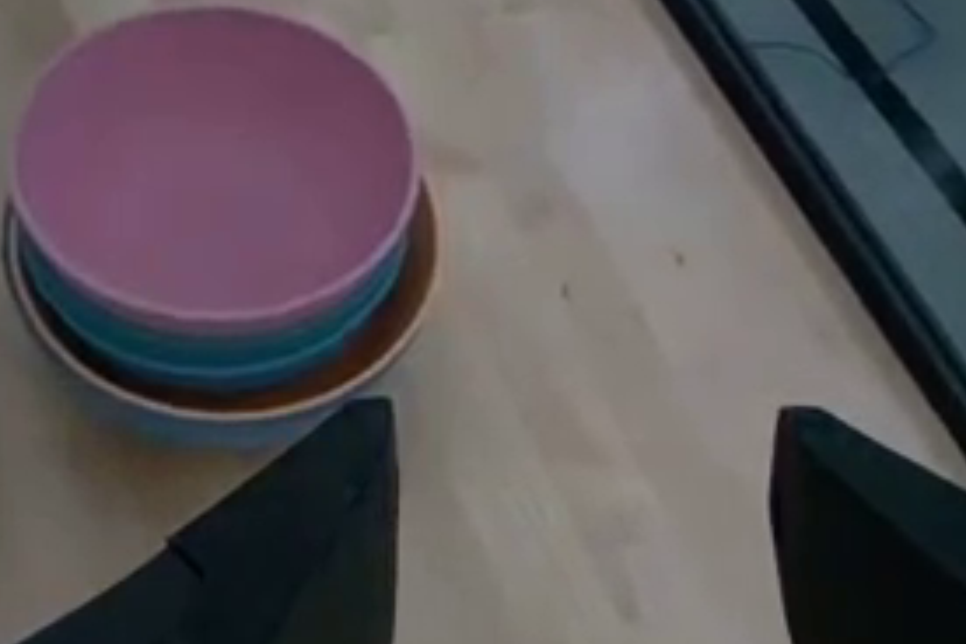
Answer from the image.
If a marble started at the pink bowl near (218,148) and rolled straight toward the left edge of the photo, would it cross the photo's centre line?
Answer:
no
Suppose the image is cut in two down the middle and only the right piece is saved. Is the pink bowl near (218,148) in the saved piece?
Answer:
no
